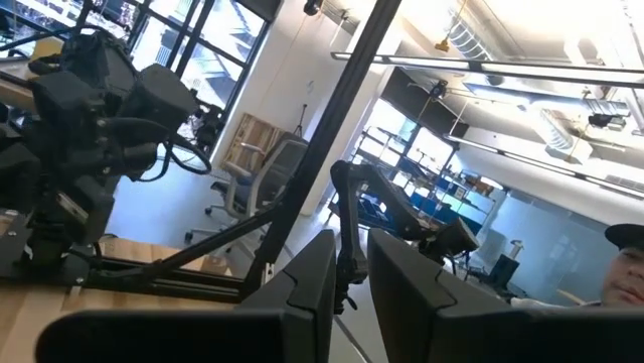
* **viewer distance to the point at (452, 37):** 3227 mm
* **range to the point at (229, 183):** 2546 mm
* **camera depth of the point at (53, 119):** 292 mm
* **which nearer the point at (229, 272) or the point at (491, 95):** the point at (229, 272)
